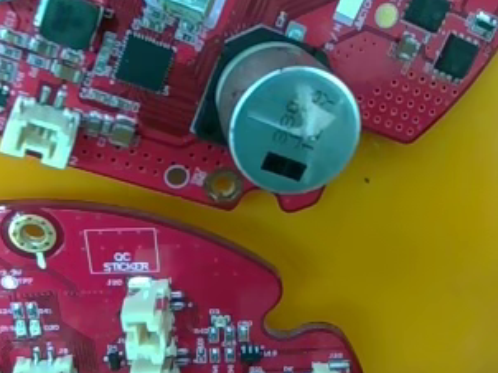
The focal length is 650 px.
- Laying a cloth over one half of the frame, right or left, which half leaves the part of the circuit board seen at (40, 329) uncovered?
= right
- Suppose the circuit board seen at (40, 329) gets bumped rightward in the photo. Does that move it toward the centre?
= yes
